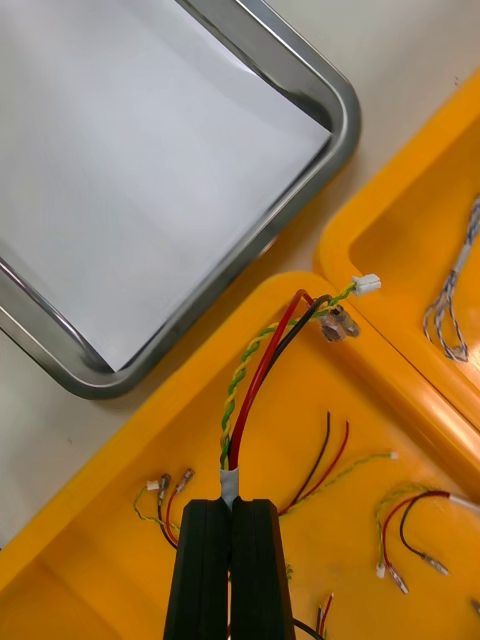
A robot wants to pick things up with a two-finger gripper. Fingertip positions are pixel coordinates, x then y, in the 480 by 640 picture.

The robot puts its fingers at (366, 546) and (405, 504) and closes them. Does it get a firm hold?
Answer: No

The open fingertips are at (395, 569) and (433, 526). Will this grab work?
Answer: Yes

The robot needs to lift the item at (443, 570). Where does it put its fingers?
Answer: [[386, 549], [430, 533]]

